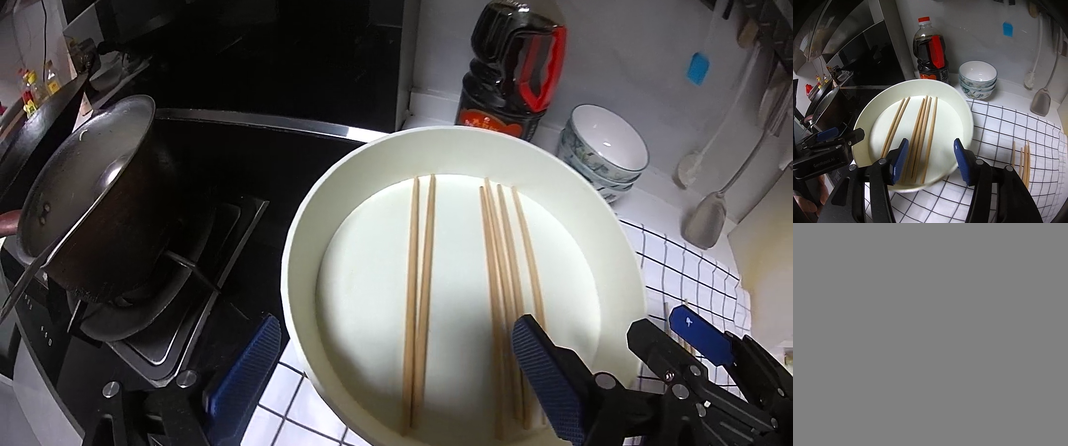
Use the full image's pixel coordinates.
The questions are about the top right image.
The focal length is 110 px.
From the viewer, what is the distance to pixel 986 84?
0.24 meters

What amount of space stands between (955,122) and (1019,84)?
0.31 metres

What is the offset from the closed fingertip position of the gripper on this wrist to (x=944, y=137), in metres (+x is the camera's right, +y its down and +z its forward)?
(0.029, 0.010, 0.109)

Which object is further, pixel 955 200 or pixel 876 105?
pixel 876 105

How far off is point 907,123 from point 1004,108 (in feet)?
0.92

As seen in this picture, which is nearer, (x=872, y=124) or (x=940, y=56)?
(x=940, y=56)

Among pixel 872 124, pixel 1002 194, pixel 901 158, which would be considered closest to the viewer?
pixel 1002 194

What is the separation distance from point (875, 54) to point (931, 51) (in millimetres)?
243

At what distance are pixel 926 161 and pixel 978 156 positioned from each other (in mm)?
120

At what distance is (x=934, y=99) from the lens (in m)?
0.31

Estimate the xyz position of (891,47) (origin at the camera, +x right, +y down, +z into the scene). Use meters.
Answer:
(-0.132, -0.234, 0.278)

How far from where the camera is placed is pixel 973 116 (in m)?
0.28

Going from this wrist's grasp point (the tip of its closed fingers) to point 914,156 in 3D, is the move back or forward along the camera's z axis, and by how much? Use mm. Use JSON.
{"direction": "forward", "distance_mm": 90}

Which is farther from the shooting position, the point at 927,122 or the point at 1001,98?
the point at 1001,98

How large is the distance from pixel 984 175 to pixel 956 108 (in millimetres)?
218

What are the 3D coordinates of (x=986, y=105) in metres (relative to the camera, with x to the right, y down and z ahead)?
(0.162, -0.033, 0.278)

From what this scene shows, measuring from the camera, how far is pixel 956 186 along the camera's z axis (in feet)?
0.61

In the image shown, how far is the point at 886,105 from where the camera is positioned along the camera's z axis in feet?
1.05

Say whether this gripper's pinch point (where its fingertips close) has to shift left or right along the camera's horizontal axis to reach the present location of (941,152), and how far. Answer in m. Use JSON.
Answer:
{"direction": "right", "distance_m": 0.021}

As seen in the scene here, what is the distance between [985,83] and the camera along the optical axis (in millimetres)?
234

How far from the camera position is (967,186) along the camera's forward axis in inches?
7.13

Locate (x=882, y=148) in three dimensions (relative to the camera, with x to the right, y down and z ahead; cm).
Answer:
(-12.6, 8.2, 24.3)

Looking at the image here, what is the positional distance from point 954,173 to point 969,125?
0.367ft

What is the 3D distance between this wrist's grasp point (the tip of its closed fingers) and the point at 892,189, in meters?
0.10

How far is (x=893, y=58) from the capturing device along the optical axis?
318 millimetres

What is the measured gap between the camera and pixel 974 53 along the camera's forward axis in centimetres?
28.6

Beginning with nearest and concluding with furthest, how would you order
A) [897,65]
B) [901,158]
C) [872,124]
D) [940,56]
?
1. [901,158]
2. [940,56]
3. [872,124]
4. [897,65]
